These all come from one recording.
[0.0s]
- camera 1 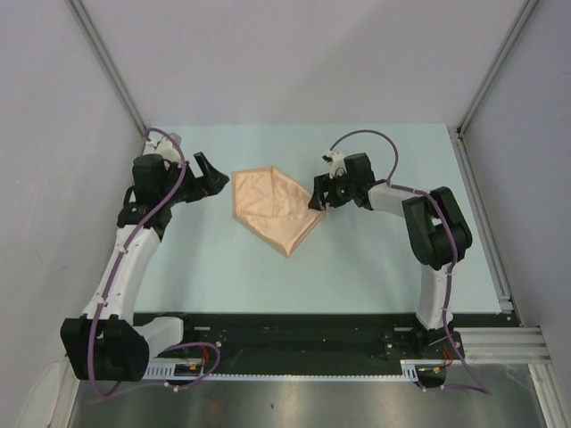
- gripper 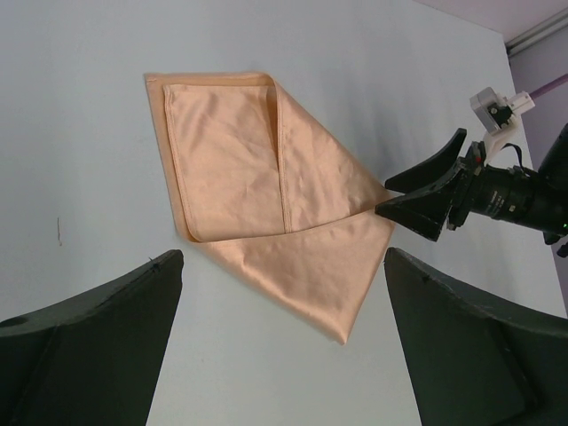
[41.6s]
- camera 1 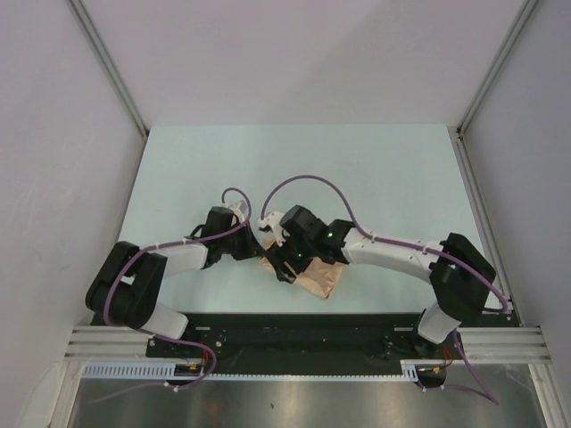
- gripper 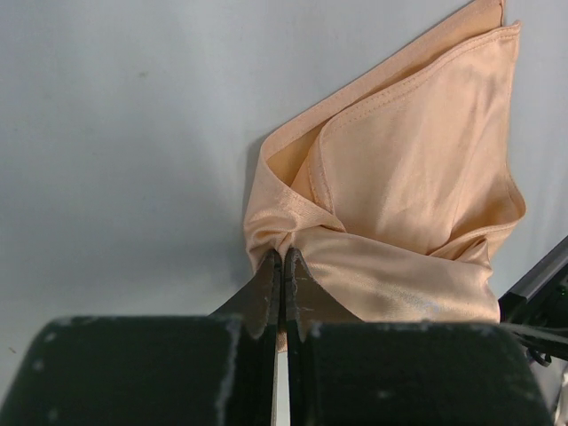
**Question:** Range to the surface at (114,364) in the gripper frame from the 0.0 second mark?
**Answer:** Close to 9.0 cm.

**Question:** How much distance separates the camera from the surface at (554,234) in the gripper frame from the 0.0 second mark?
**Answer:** Estimated at 39.0 cm.

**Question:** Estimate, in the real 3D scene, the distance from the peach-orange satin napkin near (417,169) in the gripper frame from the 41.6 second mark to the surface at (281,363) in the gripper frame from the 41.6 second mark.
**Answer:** 15.5 cm or so.

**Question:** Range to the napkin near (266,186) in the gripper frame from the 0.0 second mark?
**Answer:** The napkin near (266,186) in the gripper frame from the 0.0 second mark sits about 41.6 cm away.

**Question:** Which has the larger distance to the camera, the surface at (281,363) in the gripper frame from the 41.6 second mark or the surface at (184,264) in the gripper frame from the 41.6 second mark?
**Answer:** I think the surface at (184,264) in the gripper frame from the 41.6 second mark.

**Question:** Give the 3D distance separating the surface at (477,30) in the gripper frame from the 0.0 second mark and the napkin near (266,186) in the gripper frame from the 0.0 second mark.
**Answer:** 64.1 cm

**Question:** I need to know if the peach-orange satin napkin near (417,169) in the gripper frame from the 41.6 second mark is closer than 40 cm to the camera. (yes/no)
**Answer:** yes

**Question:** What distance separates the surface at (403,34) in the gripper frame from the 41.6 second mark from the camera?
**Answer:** That's 16.5 cm.

